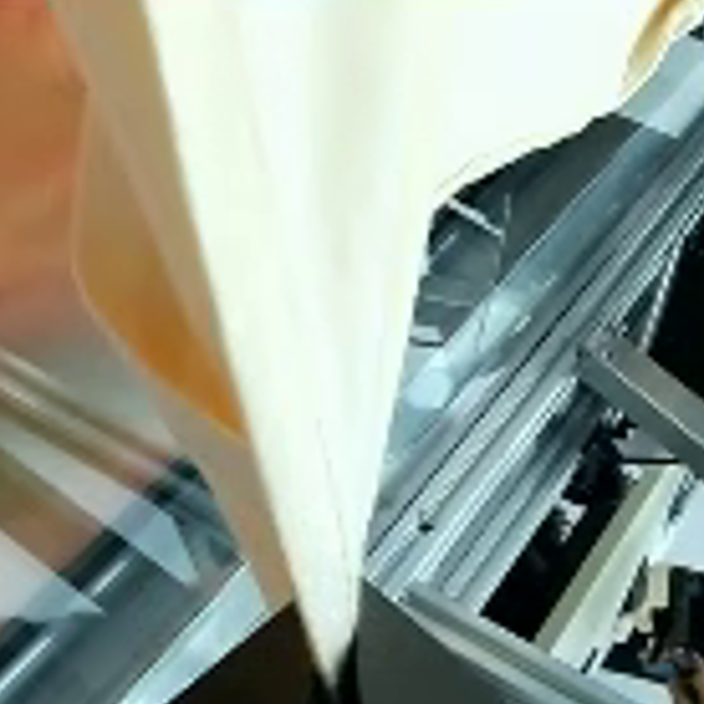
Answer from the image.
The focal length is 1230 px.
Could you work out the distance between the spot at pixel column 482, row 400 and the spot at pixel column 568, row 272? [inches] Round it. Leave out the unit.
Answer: 3
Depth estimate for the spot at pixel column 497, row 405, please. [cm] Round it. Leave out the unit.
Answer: 54
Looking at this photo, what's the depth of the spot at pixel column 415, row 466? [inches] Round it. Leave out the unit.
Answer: 20
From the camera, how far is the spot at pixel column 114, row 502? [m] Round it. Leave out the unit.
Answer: 0.31
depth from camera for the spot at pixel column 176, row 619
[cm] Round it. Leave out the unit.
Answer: 33
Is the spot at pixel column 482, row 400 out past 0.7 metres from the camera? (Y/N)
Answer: N
